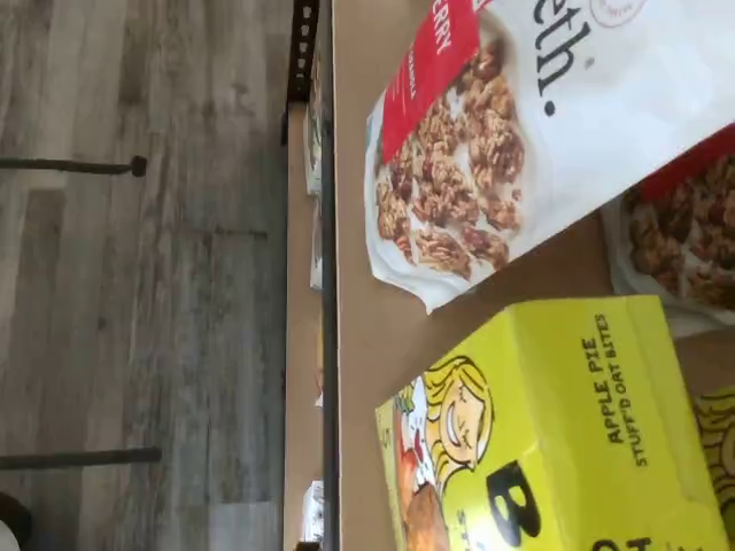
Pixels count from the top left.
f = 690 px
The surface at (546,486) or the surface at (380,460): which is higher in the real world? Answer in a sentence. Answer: It's the surface at (546,486).
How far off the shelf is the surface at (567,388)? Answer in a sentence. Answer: It's 15.3 cm up.
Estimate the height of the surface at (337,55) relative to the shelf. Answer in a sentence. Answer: Its height is 0.0 cm.
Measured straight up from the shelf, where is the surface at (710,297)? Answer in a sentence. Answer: Its height is 5.0 cm.
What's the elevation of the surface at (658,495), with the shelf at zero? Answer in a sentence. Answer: It's 15.3 cm up.
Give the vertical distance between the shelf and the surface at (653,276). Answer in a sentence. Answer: Its height is 3.2 cm.
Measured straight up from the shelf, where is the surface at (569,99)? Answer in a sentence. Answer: It's 15.8 cm up.
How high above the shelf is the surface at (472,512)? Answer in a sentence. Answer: Its height is 10.5 cm.
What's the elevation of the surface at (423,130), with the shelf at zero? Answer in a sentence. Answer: It's 8.5 cm up.
